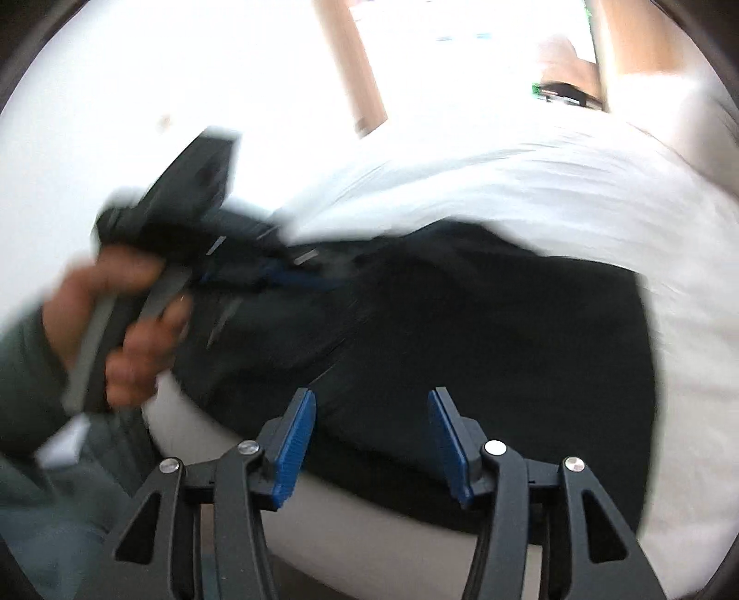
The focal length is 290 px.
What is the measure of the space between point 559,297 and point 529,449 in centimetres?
11.8

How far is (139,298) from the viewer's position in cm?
12.9

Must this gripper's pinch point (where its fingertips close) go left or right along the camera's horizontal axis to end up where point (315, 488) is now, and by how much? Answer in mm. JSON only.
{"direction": "left", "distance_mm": 34}

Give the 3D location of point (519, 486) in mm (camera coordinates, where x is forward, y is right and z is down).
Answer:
(56, 38, 43)

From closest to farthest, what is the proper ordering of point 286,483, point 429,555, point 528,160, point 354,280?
point 286,483 < point 429,555 < point 354,280 < point 528,160

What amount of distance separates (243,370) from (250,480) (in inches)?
6.72

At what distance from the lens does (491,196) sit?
1.018 ft

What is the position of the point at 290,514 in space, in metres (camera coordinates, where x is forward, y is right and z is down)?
(0.139, -0.048, 0.119)

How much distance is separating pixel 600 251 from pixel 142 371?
396 mm

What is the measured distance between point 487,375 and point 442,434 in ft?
0.288

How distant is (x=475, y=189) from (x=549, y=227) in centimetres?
11.8

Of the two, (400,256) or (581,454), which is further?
(400,256)

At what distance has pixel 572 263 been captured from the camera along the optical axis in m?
0.196

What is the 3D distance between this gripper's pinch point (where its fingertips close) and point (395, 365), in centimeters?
6.5

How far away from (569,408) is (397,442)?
10.5cm

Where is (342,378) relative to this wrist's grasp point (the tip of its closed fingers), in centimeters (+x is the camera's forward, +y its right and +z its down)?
(6.7, -2.0, 0.5)

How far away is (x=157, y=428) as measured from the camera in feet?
0.664

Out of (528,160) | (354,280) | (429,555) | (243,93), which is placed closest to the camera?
(429,555)

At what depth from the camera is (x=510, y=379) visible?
160 millimetres

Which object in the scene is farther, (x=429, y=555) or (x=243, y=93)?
(x=243, y=93)

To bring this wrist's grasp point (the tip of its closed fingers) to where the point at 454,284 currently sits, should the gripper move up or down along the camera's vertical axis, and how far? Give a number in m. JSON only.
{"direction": "up", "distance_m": 0.064}

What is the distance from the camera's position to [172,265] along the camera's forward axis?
13.8cm

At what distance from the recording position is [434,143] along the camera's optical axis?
48.8 cm

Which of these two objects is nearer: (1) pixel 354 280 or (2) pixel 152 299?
(2) pixel 152 299

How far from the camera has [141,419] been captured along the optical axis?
204 mm

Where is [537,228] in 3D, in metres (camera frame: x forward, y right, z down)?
(0.256, 0.179, -0.097)

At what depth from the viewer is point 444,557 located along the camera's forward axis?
10.5 centimetres
